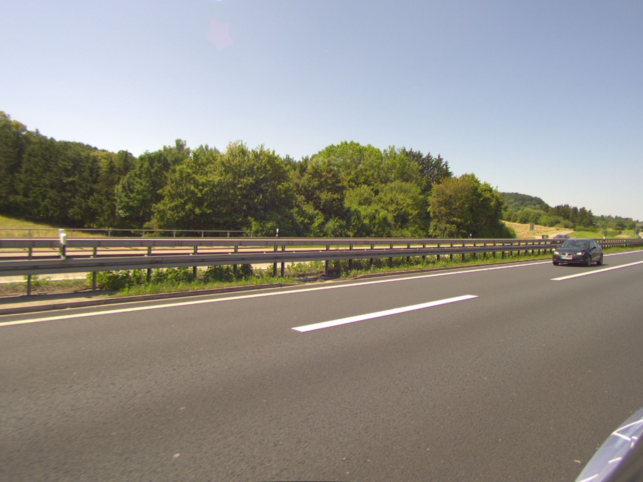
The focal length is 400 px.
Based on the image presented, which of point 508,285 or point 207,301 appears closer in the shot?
point 207,301

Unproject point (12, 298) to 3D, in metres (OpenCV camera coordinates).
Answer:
(-6.70, 1.20, 8.39)

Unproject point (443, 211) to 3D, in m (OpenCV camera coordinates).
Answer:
(17.34, -4.12, 57.62)

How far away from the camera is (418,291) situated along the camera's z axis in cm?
1123

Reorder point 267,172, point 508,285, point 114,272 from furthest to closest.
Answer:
1. point 267,172
2. point 508,285
3. point 114,272

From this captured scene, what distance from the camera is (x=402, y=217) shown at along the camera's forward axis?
4980cm

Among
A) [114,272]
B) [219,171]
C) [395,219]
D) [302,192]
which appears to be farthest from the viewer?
[395,219]

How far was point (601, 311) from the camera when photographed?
329 inches

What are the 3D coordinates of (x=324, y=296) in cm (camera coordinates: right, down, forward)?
(8, 134, 1012)

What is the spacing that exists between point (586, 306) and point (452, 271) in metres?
8.47

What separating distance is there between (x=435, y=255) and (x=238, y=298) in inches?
587

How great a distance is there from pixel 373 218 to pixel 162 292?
3536cm

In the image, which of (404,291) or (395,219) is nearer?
(404,291)

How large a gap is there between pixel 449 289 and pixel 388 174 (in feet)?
222

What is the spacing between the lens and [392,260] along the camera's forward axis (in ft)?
57.7

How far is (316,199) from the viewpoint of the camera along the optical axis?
39956 mm

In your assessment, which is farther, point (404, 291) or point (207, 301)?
point (404, 291)

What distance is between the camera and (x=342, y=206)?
43.6 meters

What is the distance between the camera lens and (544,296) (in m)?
10.2

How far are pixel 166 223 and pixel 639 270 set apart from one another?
104 feet

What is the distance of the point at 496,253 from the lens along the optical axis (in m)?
25.1

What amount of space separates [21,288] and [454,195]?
5527 centimetres

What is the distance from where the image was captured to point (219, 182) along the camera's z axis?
34.0 m
